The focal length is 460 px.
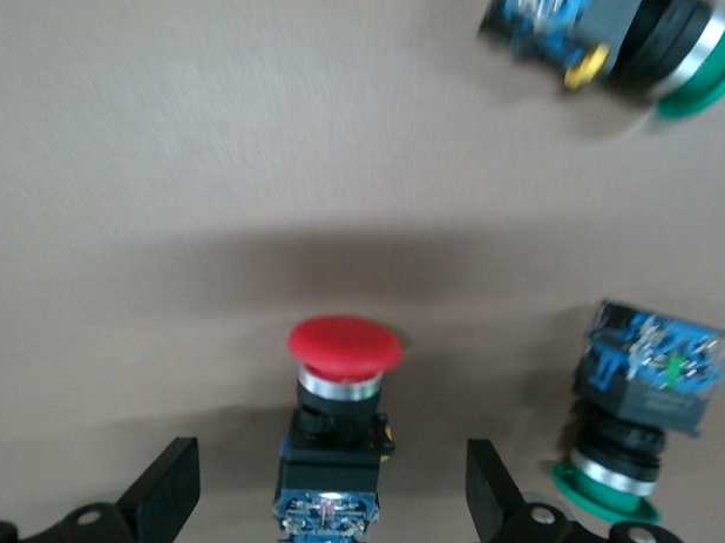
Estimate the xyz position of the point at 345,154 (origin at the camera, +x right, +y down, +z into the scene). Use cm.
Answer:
(-0.6, -4.1, 16.1)

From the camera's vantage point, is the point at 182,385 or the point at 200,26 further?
the point at 182,385

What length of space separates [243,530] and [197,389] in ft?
0.206

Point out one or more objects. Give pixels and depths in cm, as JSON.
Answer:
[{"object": "red-capped button", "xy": [340, 430], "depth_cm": 14.9}]

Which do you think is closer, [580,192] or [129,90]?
[129,90]

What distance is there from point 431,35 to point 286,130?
60 mm

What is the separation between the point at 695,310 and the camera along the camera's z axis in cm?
18.4

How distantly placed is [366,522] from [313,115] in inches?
5.61

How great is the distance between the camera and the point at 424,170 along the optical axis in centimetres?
16.5

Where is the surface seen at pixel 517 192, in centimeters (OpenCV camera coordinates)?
(5.8, -2.9, 17.0)

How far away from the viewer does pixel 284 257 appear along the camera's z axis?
165mm

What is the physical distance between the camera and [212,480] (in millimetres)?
176

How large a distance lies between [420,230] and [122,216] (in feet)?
0.346

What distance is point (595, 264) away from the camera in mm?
177

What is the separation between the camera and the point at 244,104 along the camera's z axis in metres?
0.154

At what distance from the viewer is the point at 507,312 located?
17.7cm

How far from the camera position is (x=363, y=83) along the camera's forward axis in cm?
15.7
